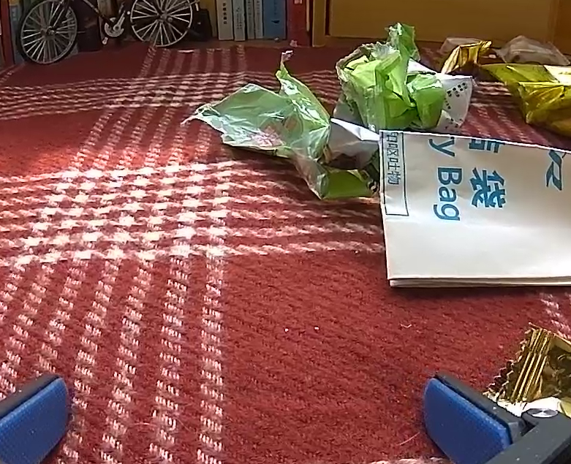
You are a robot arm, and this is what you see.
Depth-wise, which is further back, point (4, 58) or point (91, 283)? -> point (4, 58)
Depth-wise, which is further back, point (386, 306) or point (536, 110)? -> point (536, 110)
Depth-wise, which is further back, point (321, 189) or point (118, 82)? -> point (118, 82)
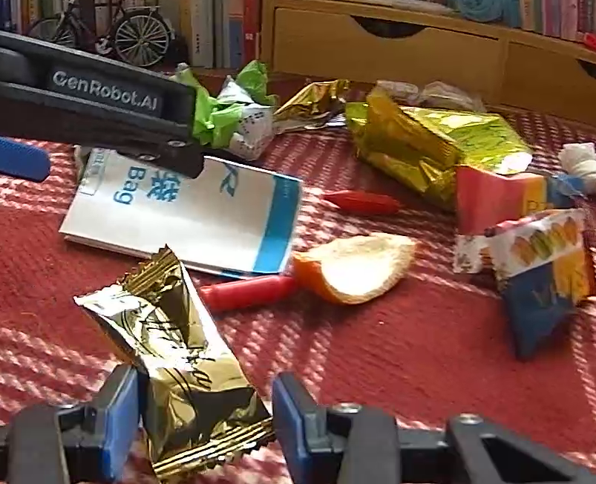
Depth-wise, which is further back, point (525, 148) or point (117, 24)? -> point (117, 24)
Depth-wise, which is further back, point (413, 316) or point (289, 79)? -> point (289, 79)
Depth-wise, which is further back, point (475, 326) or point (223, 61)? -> point (223, 61)
